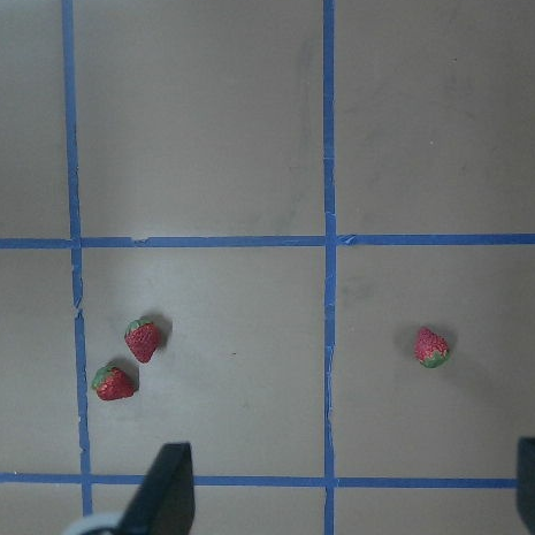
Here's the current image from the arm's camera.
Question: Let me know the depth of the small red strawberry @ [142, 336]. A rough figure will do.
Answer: I'd say 49 cm.

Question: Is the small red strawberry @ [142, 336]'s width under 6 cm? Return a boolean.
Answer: true

